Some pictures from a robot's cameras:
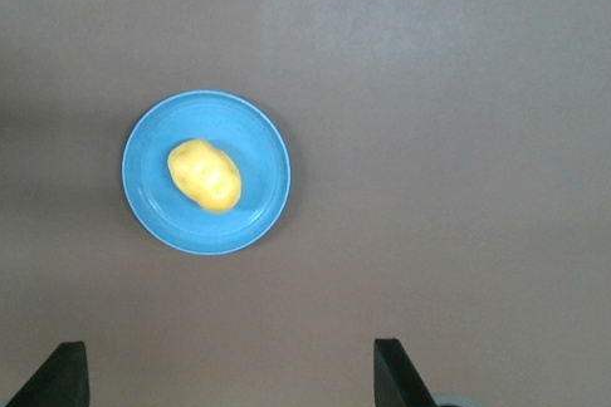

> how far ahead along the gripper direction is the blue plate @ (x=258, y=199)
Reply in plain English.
About 418 mm, forward only.
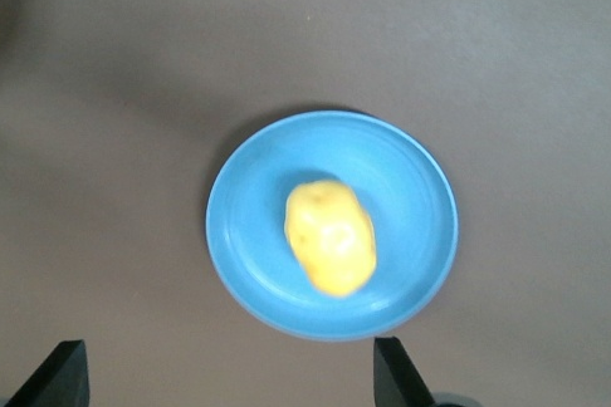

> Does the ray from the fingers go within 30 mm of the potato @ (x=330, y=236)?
no
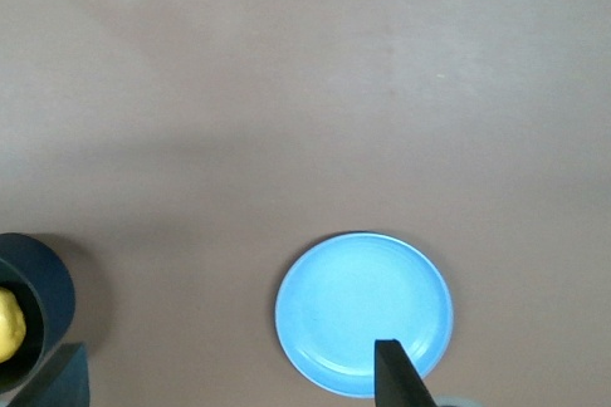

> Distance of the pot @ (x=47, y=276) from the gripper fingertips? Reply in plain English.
That's about 449 mm.
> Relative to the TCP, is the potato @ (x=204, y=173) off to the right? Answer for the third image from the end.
no
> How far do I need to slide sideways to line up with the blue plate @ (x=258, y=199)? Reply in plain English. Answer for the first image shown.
Just about 9 mm right.
